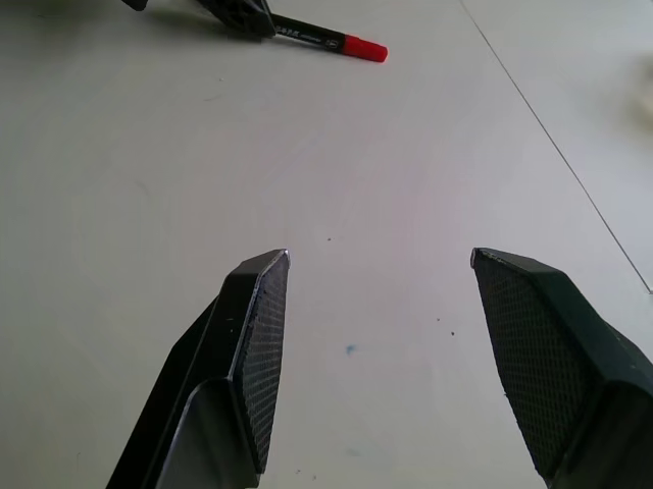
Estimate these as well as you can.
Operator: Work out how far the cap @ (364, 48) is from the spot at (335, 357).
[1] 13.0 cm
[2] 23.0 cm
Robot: 2
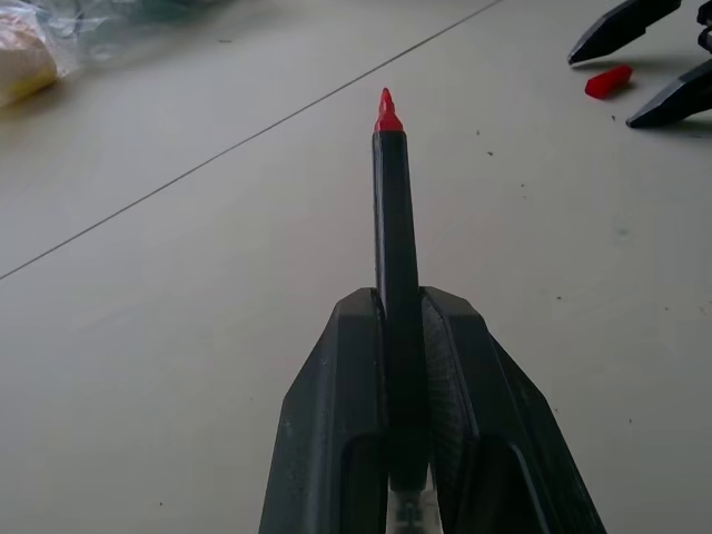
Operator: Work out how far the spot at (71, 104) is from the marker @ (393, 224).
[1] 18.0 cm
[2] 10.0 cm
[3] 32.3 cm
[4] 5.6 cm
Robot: 3
